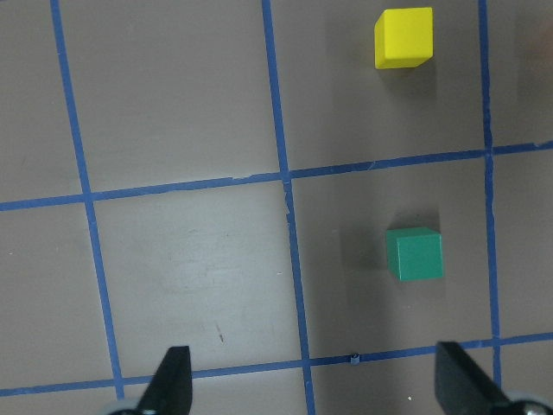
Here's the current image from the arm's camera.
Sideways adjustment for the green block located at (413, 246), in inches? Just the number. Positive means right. +5.3
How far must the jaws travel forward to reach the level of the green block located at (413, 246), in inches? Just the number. 10.9
